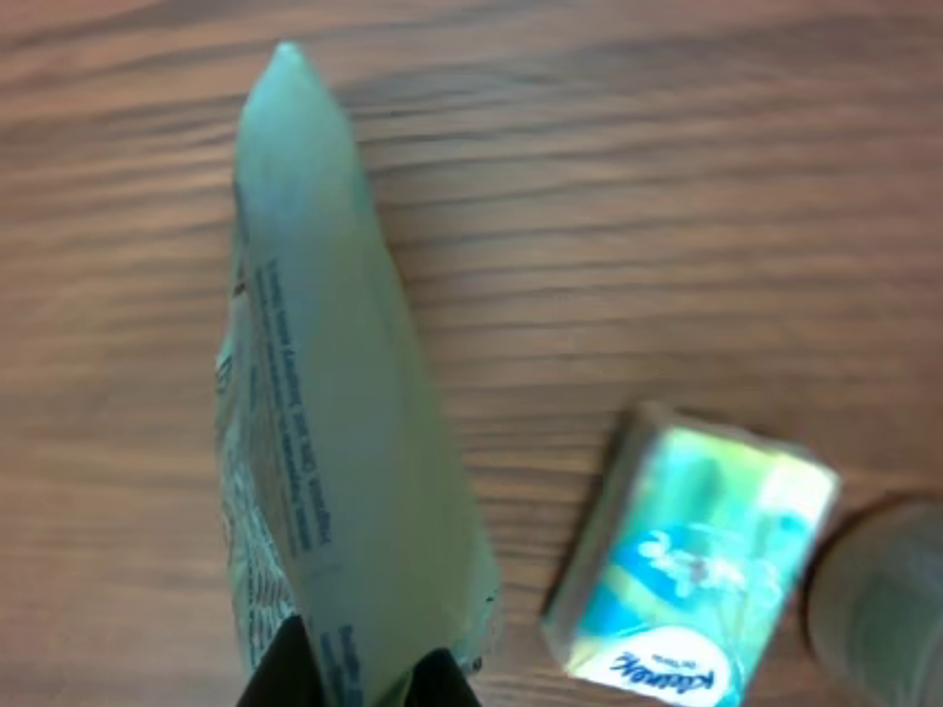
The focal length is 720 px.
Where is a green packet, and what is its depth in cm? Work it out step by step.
Pixel: (707, 518)
Endpoints: (629, 690), (744, 434)
Size in the image = √((744 - 629)² + (690 - 434)²) = 281 px
Actual size ≈ 7.2 cm
Depth = focal length · actual size / size in the image = 720 · 7.2 / 281 = 18.4 cm
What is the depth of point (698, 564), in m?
0.179
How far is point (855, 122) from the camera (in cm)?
18.3
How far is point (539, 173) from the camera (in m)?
0.186
